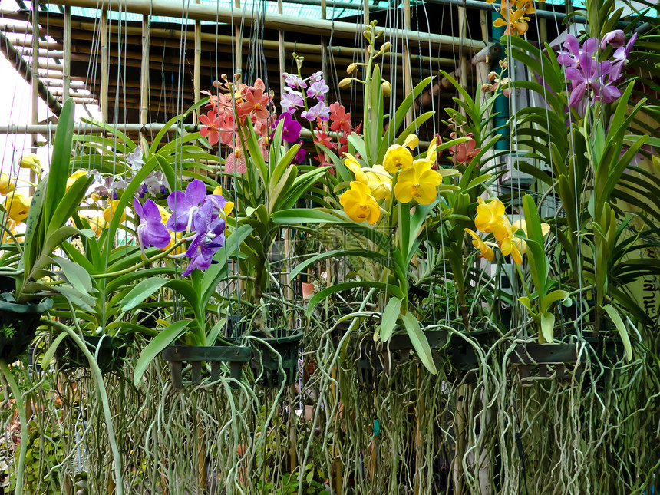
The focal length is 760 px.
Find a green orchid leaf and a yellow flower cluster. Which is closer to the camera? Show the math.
Green orchid leaf: pixel (60, 161), depth ≈ 147.9 cm
Yellow flower cluster: pixel (384, 177), depth ≈ 179.4 cm
Comparison: 147.9 < 179.4
Closer: green orchid leaf
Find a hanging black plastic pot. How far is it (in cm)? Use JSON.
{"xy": [206, 357], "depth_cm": 166.8}
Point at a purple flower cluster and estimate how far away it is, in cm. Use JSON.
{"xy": [186, 220], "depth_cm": 161.6}
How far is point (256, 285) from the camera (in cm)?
196.7
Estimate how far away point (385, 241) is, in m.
1.894
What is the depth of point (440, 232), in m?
2.009
